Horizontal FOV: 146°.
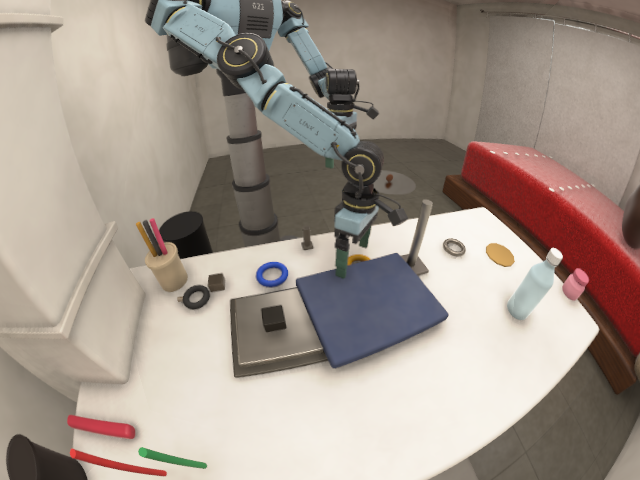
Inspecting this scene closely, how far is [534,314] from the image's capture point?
0.431m

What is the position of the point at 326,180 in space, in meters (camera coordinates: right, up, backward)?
(0.071, 0.649, -2.695)

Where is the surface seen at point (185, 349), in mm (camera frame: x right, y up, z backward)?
(-261, -212, -408)

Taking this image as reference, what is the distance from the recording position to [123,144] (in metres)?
1.055

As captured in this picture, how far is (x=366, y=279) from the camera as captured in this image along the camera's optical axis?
1.642ft

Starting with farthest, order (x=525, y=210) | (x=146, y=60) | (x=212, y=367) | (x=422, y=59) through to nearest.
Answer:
(x=422, y=59) → (x=525, y=210) → (x=146, y=60) → (x=212, y=367)

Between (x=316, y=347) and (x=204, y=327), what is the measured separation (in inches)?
9.17

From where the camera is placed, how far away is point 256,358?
0.384 meters

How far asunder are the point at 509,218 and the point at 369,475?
2.225 metres

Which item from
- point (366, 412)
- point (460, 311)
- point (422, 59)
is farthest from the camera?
point (422, 59)

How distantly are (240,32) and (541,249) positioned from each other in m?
2.232

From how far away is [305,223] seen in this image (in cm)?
206.9

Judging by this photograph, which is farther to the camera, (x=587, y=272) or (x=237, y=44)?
(x=587, y=272)

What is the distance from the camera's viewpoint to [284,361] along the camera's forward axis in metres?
0.395

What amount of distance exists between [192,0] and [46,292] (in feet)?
2.221

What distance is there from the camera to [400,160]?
3.209m

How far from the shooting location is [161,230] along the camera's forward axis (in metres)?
1.434

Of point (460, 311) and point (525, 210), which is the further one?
point (525, 210)

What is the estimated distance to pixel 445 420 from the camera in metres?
0.299

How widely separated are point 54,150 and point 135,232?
1145mm

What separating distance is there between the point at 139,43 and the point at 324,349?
2.119 meters

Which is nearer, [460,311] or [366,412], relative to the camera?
[366,412]

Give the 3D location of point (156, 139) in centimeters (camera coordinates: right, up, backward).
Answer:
(-125.4, 77.1, -154.1)
